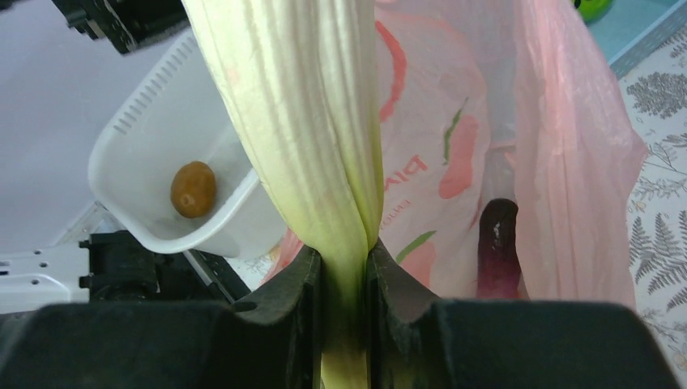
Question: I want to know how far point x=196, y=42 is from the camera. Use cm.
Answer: 51.6 cm.

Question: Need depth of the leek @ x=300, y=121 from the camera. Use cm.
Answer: 9.1 cm.

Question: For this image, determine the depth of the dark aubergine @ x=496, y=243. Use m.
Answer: 0.325 m.

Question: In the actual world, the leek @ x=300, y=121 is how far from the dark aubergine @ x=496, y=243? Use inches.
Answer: 11.2 in.

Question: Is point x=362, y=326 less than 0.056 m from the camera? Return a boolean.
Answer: False

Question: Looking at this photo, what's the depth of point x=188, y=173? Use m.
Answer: 0.524 m.

